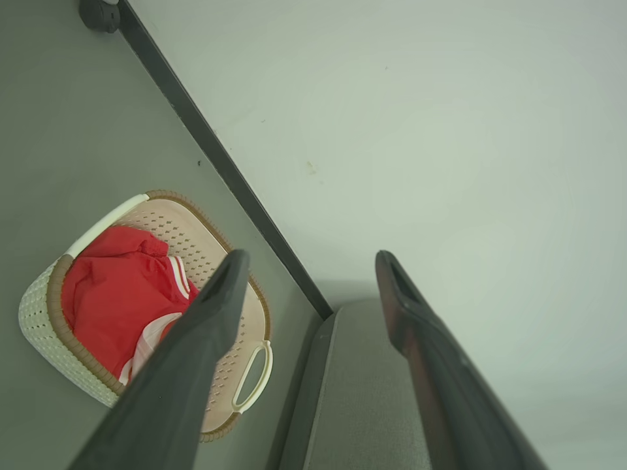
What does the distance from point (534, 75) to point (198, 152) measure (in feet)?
2.119

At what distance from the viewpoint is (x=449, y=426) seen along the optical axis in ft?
0.198

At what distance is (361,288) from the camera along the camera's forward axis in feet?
2.591

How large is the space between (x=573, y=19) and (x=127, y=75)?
74.2 cm

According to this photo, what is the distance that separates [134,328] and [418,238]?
553 mm

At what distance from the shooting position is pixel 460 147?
573 mm

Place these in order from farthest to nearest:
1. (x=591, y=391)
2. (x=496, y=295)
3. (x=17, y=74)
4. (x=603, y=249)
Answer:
1. (x=591, y=391)
2. (x=496, y=295)
3. (x=603, y=249)
4. (x=17, y=74)

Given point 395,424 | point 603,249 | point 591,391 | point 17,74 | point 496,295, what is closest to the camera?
point 17,74

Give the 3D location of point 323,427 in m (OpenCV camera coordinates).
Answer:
(0.021, 0.378, 0.594)

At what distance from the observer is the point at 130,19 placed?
0.557 metres

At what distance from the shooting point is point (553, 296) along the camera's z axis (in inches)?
27.18

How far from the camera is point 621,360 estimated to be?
74.2 cm

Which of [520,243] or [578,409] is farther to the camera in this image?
[578,409]

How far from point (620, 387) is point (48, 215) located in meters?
1.311

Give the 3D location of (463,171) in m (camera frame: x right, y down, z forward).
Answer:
(0.279, -0.118, 0.593)

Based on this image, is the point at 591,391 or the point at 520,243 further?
the point at 591,391

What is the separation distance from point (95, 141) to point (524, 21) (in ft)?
2.232

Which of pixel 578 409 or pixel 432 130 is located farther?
pixel 578 409

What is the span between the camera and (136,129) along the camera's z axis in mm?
582

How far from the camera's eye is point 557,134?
0.530 meters

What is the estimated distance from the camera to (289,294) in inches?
33.10

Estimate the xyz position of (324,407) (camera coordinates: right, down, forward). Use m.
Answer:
(0.025, 0.355, 0.630)

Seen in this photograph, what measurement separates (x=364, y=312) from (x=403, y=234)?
0.804 ft
